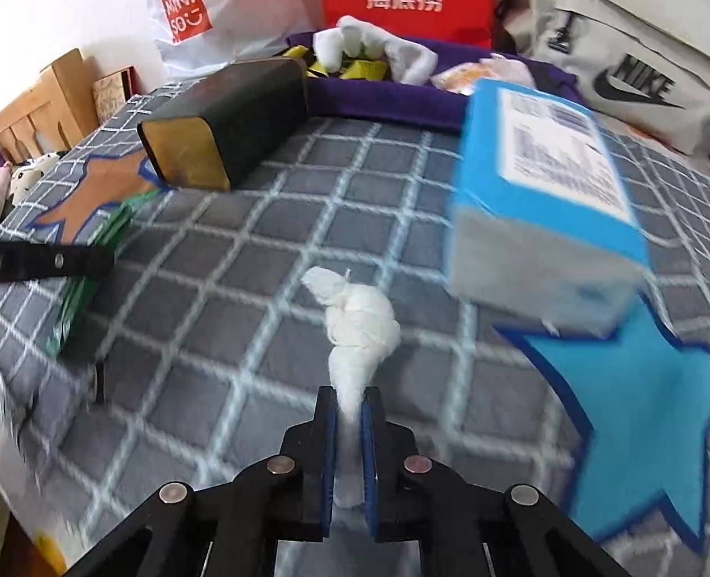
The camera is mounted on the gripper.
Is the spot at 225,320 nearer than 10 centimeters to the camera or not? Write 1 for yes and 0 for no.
0

